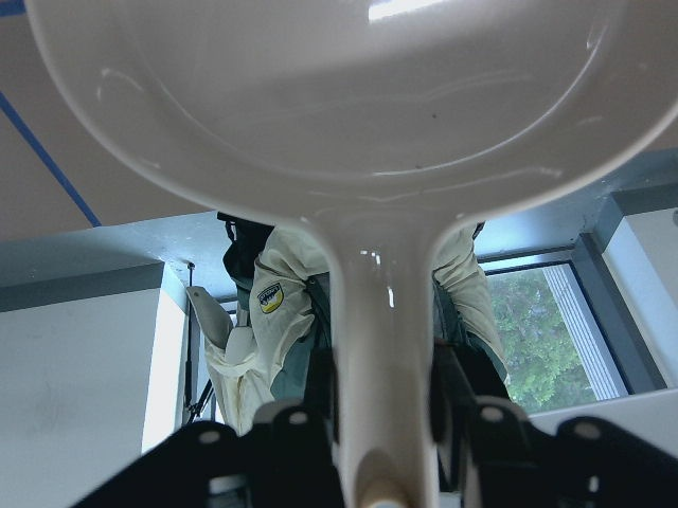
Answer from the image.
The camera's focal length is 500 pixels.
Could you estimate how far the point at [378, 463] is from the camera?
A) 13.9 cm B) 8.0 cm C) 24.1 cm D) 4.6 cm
A
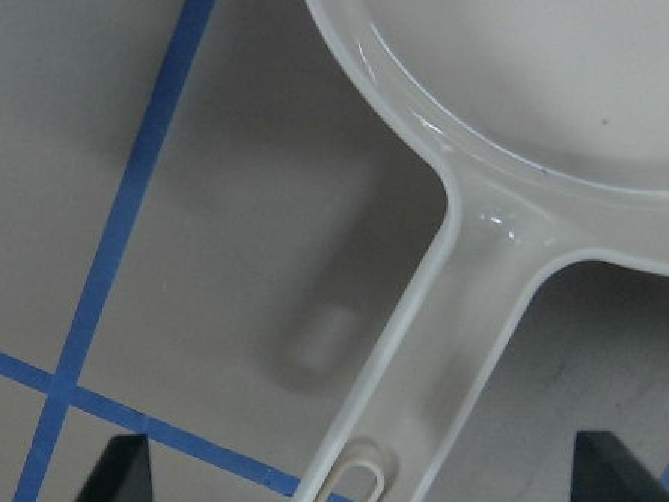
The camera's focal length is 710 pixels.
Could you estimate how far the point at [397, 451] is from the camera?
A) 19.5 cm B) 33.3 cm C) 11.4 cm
A
